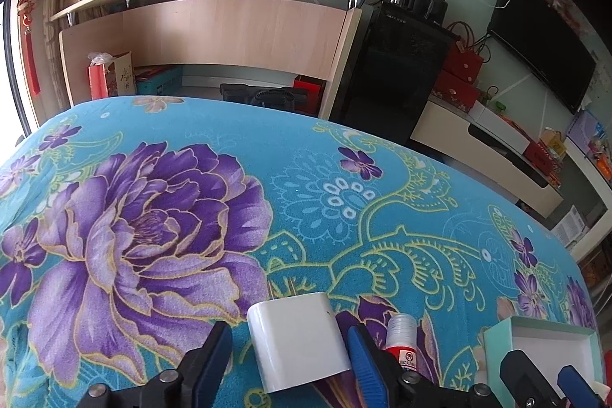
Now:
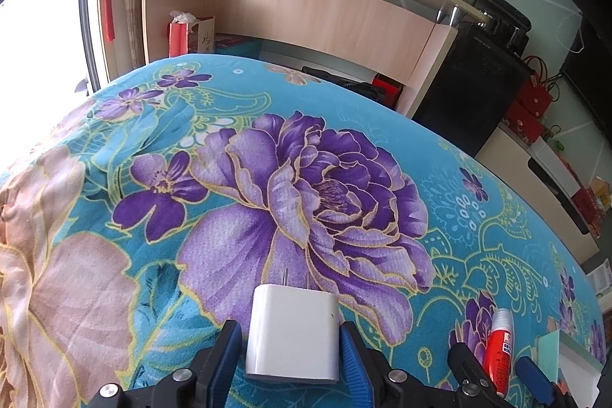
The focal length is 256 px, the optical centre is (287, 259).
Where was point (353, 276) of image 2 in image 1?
[155, 314]
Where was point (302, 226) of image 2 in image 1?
[110, 270]
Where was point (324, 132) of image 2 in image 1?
[162, 157]
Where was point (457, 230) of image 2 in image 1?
[319, 225]
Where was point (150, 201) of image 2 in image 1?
[13, 270]
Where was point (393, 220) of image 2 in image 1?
[218, 237]
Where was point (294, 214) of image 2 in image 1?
[105, 259]
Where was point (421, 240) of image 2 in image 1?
[256, 252]
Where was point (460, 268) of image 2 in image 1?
[320, 275]
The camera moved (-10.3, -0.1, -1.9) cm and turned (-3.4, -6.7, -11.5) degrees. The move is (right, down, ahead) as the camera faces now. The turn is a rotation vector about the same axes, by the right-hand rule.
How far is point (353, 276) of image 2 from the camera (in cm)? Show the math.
Match in image 1: (155, 314)
Lens distortion: too large to triangulate
Depth by eye ~ 15.4 cm
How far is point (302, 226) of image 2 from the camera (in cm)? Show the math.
Match in image 1: (110, 270)
Lens distortion: too large to triangulate
Depth by eye ~ 16.3 cm
